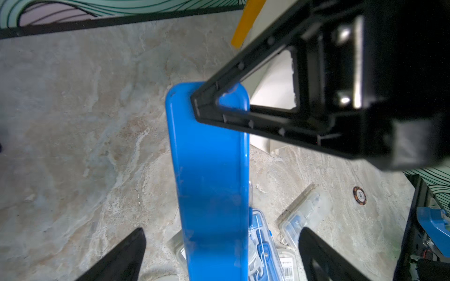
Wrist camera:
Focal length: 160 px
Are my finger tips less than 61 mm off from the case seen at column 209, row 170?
Yep
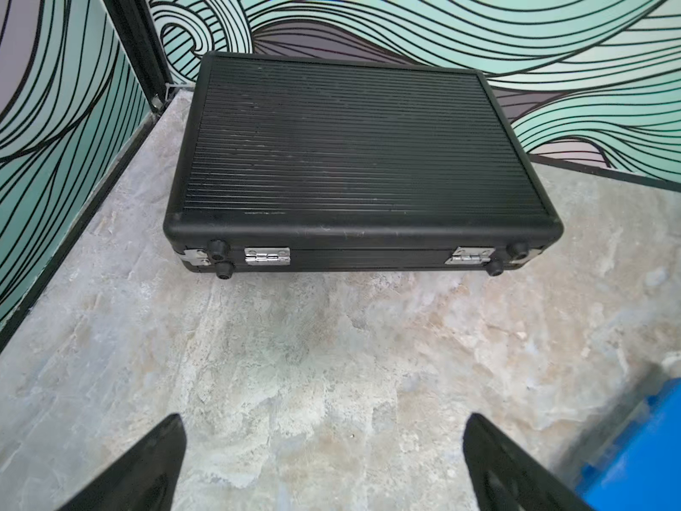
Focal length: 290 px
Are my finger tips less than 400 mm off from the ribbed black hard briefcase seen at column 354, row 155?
Yep
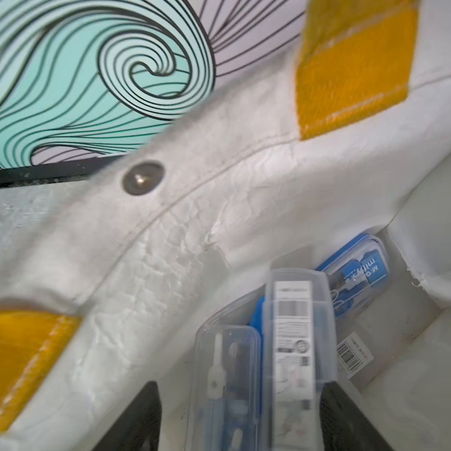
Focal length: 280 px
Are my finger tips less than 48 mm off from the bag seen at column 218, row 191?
Nope
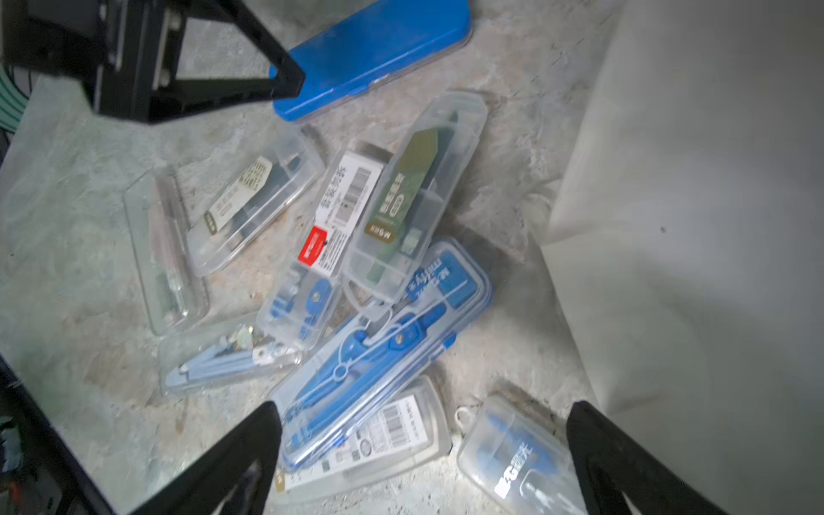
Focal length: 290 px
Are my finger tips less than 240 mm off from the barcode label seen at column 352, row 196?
Yep
